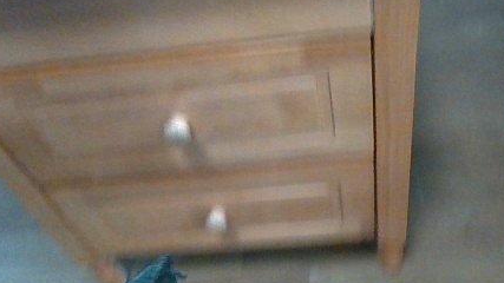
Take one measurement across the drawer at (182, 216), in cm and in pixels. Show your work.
Physical size ≈ 37.3 cm
Opposite edges: (73, 227), (373, 198)
Apparent size = √((373 - 73)² + (227 - 198)²) = 301 px
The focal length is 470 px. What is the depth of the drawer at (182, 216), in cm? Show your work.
Distance = focal length · physical size / apparent size = 470 · 37.3 / 301 = 58.2 cm
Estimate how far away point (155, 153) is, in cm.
49.1
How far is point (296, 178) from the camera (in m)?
0.523
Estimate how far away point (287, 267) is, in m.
0.711
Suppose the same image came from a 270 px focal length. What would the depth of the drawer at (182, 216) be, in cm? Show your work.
Distance = focal length · physical size / apparent size = 270 · 37.3 / 301 = 33.5 cm
